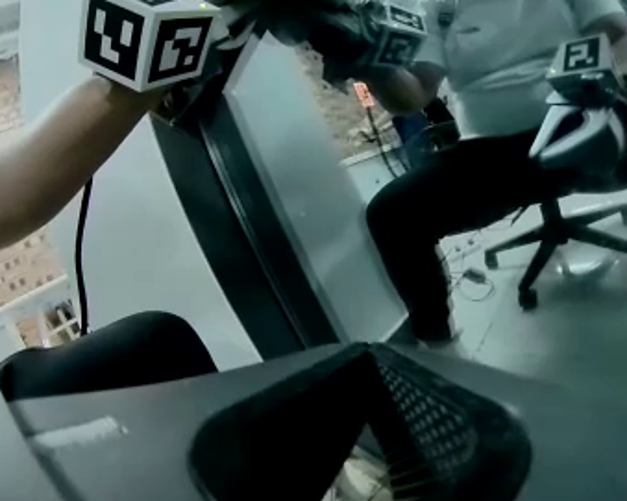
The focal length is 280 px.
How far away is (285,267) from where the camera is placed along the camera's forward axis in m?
0.681

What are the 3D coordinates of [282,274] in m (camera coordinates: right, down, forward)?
(-0.075, 0.058, 0.677)

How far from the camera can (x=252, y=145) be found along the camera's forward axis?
0.652m

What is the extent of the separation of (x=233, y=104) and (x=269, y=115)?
3.66 inches

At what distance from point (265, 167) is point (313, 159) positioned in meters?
0.134

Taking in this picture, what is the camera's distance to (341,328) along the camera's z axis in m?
0.734

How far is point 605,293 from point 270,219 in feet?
3.064

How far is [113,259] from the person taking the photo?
0.530 meters

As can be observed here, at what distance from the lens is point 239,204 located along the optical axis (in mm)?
640

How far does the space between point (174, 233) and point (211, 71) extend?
423 millimetres

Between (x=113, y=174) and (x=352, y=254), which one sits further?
(x=352, y=254)

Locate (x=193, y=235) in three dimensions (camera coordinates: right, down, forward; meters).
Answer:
(-0.262, -0.027, 0.603)

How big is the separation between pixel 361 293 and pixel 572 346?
563 mm

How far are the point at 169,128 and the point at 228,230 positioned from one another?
26.9 cm

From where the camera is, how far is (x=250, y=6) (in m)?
0.220

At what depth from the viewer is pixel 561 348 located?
0.510m

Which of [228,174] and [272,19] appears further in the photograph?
[228,174]

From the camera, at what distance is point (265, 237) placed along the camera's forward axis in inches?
26.09

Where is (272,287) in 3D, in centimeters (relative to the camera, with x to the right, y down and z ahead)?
(-9.5, 8.7, 66.8)

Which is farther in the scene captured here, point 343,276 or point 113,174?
point 343,276

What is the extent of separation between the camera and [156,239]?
571 millimetres
